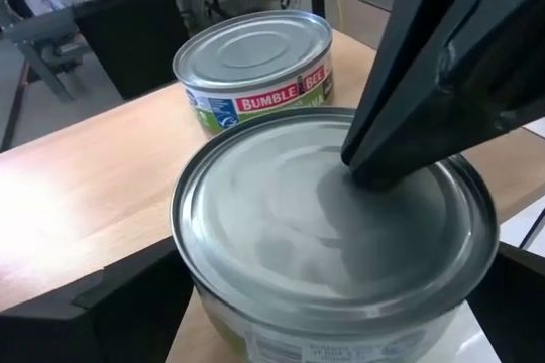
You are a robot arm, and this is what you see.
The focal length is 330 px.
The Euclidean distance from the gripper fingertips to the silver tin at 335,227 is 2.0 centimetres.
